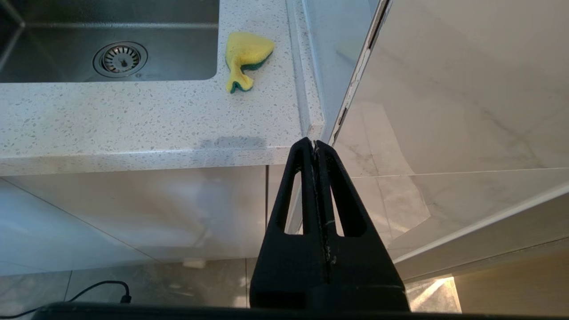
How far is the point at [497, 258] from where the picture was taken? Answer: 73.7 cm
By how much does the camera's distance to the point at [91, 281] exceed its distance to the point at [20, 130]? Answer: 61.5 cm
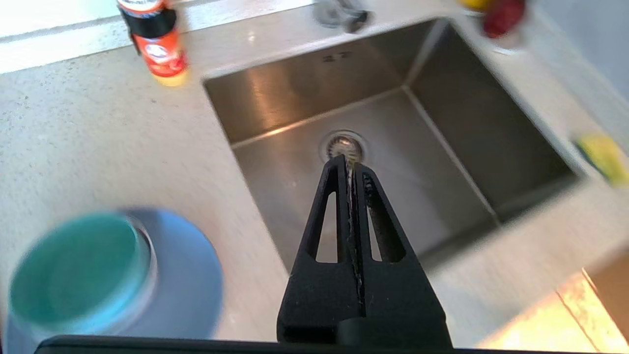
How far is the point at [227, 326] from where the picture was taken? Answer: 35.1 cm
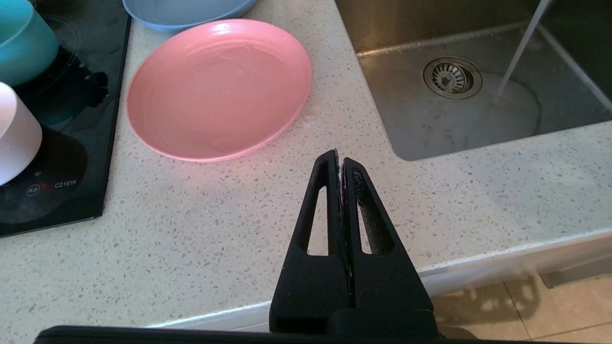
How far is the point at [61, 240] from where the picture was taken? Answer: 28.6 cm
